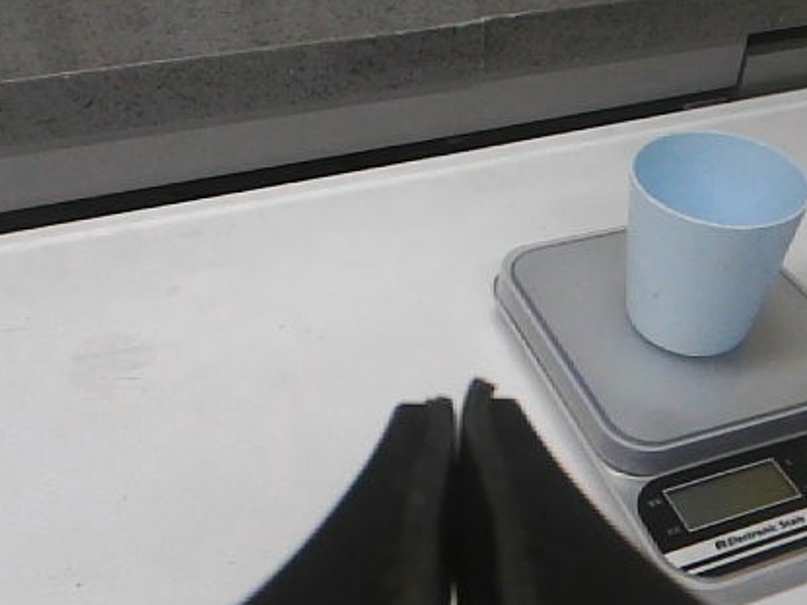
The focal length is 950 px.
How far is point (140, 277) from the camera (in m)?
0.531
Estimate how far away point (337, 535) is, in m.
0.086
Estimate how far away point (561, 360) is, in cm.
43.6
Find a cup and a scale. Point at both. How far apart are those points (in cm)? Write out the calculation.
Cup: pixel (718, 199), depth ≈ 44.0 cm
Scale: pixel (767, 469), depth ≈ 40.7 cm
Gap across the image ≈ 11.7 cm
Depth gap = 44.0 − 40.7 = 3.3 cm
Distance = √(gap across the image² + depth gap²) = √(11.7² + 3.3²) = 12.2 cm
